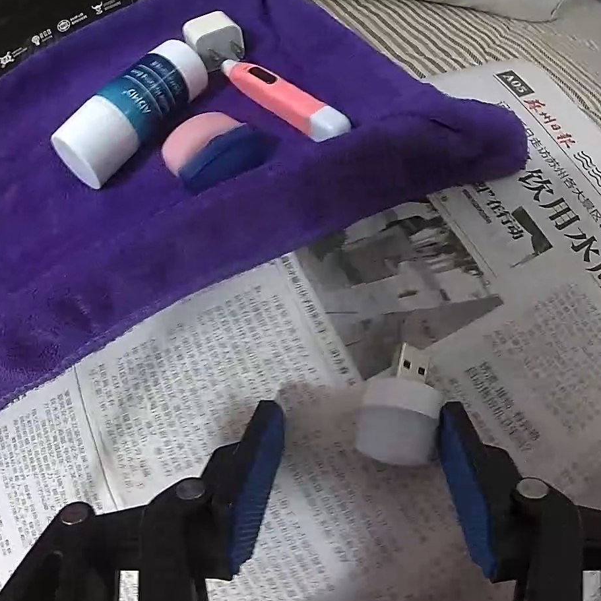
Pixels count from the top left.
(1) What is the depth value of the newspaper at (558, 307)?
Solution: 14.5 centimeters
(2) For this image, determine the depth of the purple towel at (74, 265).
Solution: 10.4 centimeters
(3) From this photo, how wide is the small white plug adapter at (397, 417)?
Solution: 2.2 centimeters
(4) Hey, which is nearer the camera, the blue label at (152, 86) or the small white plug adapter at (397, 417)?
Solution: The small white plug adapter
